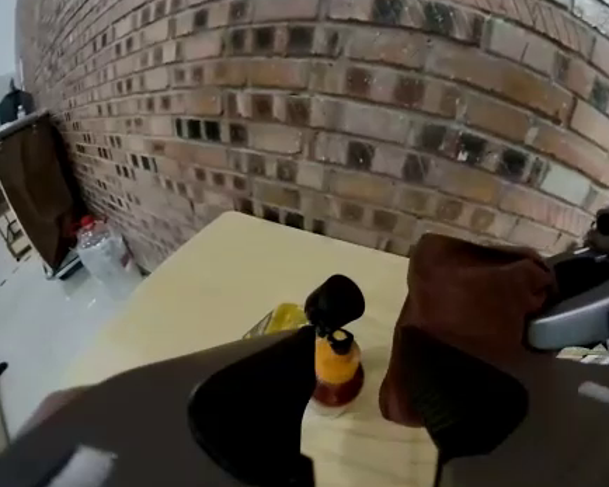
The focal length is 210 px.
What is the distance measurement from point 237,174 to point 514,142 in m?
0.552

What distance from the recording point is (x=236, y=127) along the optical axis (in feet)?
1.340

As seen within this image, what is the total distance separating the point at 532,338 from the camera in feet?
0.238

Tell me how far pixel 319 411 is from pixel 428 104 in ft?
1.464

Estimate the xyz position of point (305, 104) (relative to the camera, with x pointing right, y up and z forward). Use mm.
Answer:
(-8, 237, 325)

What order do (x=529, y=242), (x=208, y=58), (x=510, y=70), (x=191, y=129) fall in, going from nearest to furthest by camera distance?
(x=510, y=70) → (x=529, y=242) → (x=208, y=58) → (x=191, y=129)

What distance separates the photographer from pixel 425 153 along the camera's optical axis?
0.944 ft

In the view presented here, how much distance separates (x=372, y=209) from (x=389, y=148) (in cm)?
12.6

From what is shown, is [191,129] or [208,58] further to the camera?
[191,129]

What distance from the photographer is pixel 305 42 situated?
0.855 feet

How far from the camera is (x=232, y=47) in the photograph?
12.09 inches

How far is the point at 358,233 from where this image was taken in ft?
1.460

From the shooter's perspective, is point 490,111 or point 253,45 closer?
point 490,111

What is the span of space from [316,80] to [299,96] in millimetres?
40

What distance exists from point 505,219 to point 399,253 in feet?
0.761

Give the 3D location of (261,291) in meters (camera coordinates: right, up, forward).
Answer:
(-0.074, -0.081, 0.367)

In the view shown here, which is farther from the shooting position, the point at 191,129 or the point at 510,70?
the point at 191,129

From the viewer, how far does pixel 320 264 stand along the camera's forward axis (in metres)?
0.415

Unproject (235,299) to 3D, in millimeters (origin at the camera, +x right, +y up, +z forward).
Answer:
(-116, -92, 353)

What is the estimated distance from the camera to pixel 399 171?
0.327 metres

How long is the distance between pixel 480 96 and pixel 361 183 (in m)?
0.249

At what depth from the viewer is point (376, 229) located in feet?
1.372

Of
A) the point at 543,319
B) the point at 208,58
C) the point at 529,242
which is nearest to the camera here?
the point at 543,319
